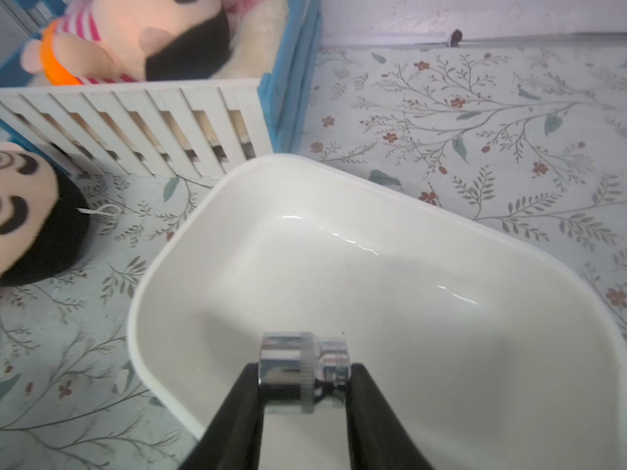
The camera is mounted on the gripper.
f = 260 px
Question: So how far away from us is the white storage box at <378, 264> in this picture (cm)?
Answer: Depth: 22.2 cm.

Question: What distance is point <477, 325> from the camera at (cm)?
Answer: Depth: 19.6 cm.

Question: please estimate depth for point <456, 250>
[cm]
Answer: Estimated at 18.2 cm.

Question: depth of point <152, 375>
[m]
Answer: It's 0.142 m away.

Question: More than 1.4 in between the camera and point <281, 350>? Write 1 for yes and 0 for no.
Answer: 1

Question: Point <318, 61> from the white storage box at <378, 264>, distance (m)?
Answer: Close to 0.293 m.

